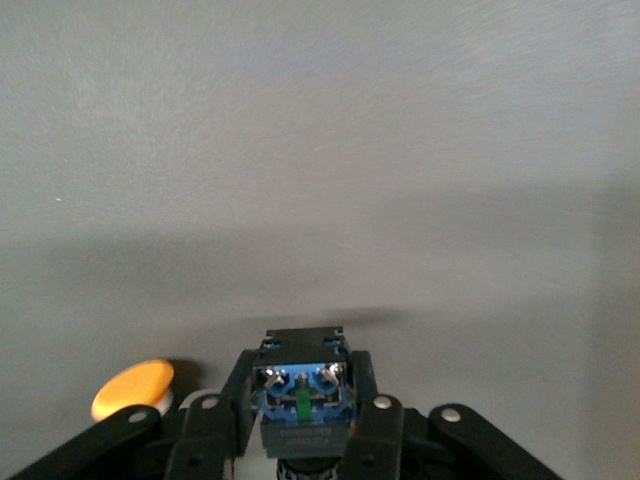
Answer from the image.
Query: Give me the range from the camera to point (212, 50). Roughly is fine. Say it as you would aloud.
Result: Seven inches
Query: Check whether point (261, 315) lies at a greater depth than point (347, 412). Answer yes or no.
Result: Yes
Query: Compute the depth of point (82, 318) in camera coordinates. Roughly is fine. Say it as you would aloud.
Result: Eight inches
Query: At what distance from the camera does point (243, 154) appear? Roughly is fine. Say it as you would aloud.
Result: Seven inches
Query: Range to point (102, 449)? Roughly is fine. Say it as you would aloud.
Result: Four inches
Query: Depth to point (281, 322), please. Roughly is fine. Say it as you would aloud.
Result: Eight inches
